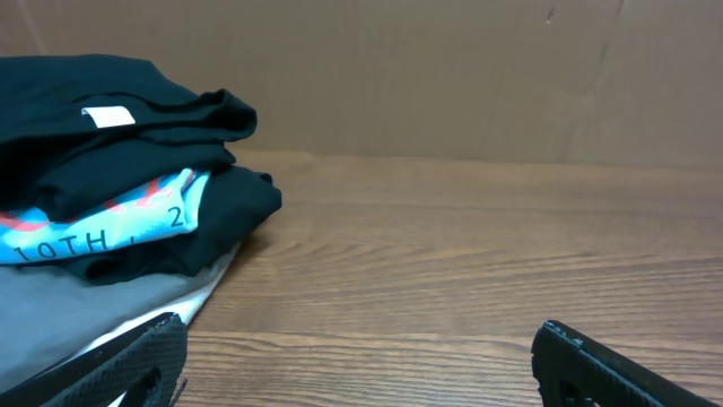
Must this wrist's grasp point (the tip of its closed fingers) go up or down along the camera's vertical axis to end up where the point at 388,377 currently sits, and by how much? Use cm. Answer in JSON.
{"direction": "down", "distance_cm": 9.2}

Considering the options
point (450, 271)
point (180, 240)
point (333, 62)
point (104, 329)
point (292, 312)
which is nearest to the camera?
point (104, 329)

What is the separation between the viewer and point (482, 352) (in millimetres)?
289

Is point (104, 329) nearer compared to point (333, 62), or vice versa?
point (104, 329)

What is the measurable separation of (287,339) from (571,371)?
0.805 feet

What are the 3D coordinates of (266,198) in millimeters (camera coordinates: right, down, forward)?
(-92, -6, 347)

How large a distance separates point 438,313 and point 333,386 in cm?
11.3

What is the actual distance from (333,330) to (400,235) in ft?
0.51

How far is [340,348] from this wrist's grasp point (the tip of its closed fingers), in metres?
0.21

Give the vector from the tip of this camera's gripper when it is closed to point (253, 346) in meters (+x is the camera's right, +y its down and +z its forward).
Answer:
(-0.084, 0.076, 0.187)

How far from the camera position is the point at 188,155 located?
0.31m

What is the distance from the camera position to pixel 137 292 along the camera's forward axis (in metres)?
0.26

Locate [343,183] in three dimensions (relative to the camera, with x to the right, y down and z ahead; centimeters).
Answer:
(-2.7, -3.0, 52.3)

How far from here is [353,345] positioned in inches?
11.36

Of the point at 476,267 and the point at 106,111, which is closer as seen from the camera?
the point at 106,111

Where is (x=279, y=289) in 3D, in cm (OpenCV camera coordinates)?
(-7.6, 7.8, 33.6)

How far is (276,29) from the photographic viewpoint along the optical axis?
1.691 ft

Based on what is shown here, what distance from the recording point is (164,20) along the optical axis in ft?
1.66

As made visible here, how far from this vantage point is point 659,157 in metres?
0.63

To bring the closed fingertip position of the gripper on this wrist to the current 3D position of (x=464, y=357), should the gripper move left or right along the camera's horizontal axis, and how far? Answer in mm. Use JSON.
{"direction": "right", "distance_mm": 80}

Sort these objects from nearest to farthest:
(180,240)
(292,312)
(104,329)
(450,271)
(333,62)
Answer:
(104,329) → (180,240) → (292,312) → (450,271) → (333,62)

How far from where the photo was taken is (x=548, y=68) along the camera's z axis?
55.1 cm

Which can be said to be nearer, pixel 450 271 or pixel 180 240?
pixel 180 240

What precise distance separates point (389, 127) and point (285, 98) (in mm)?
169

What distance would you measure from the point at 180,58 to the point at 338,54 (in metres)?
0.23

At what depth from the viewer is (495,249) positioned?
40.8cm

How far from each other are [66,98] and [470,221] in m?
0.42
